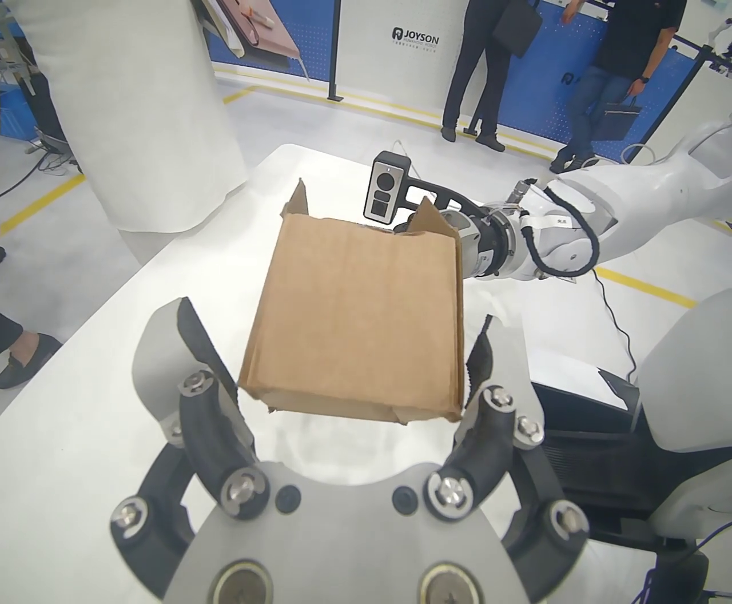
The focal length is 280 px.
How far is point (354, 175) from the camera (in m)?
0.659
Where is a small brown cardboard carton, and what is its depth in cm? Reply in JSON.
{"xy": [357, 330], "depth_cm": 9.7}
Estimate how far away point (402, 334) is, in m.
0.097
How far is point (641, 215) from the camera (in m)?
0.263
